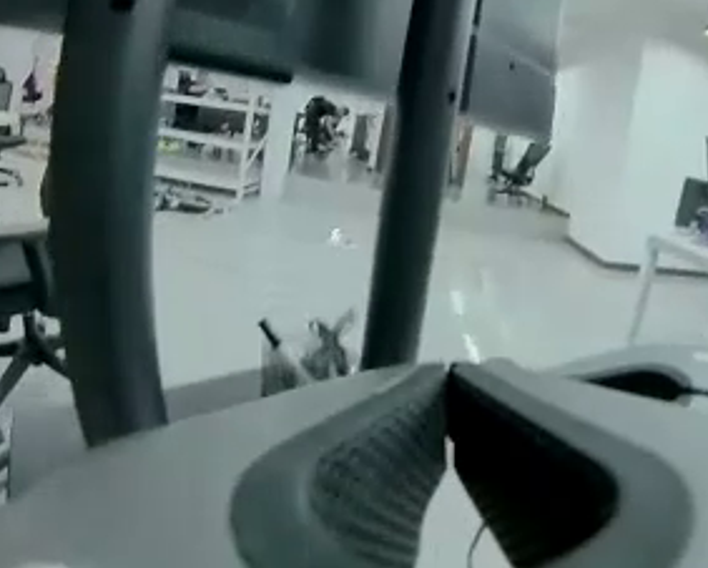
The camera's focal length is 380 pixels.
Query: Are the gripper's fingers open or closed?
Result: The gripper is closed, or very nearly so, with its fingertips together.
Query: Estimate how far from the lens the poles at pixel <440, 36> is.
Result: 0.7 ft
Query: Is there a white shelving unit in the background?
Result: Yes, on the left.
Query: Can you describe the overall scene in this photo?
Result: The camera looks across a pale tabletop, with dark upright supports and the backs of what look like monitors close in front. Beyond them is a bright, open office or workshop with a shiny floor, white shelving on the left and several office chairs. The gripper's two ridged fingers are in the foreground.
